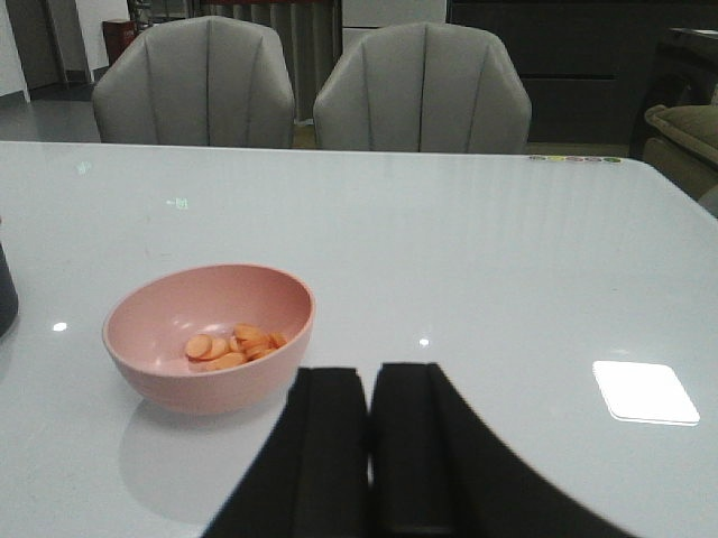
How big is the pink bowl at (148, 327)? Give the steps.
Real size ≈ 12.8 cm
Edge pixels: (113, 359), (312, 319)
Apparent size = sqrt((312 - 113)^2 + (359 - 319)^2) = 203 px
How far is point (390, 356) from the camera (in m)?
0.418
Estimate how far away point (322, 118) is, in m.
1.233
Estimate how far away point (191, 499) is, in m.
0.304
